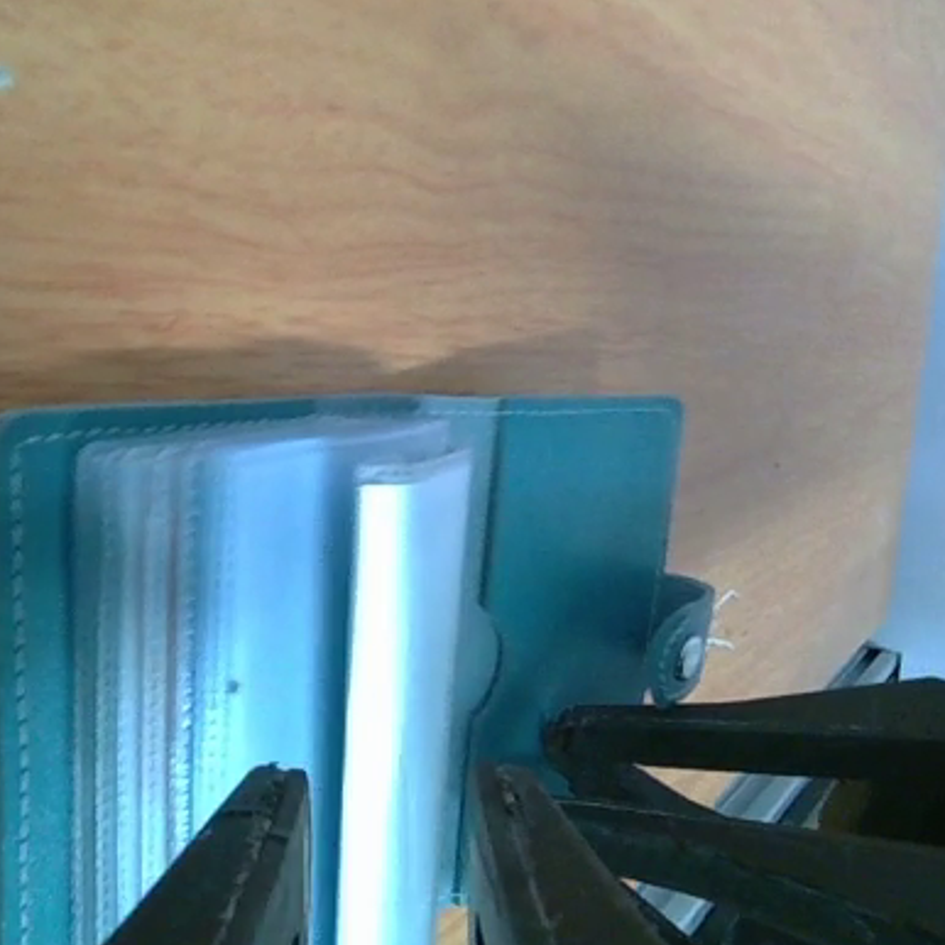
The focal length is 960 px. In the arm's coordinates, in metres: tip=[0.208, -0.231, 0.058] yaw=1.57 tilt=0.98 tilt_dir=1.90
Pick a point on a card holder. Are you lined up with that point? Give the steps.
Card holder: at (138, 525)
Where the gripper would land if it went straight down: (177, 737)
Gap right in the picture ≈ -0.002 m
Gap up in the picture ≈ 0.025 m
Picture right, in the arm's axes = (cos(yaw), sin(yaw)) = (cos(1.57), sin(1.57)) = (0.001, 1.000)
Picture up, in the arm's axes = (-sin(yaw), cos(yaw)) = (-1.000, 0.001)
Move = gap right * picture right + gap up * picture up = -0.002 * (0.001, 1.000) + 0.025 * (-1.000, 0.001) = (-0.025, -0.002) m
Target = tip + move = (0.208, -0.231) + (-0.025, -0.002) = (0.183, -0.233) m
Distance to move = sqrt((-0.025)^2 + (-0.002)^2) = 0.025 m
Lined up (within 0.02 m)? 0.025 >= 0.02, so no
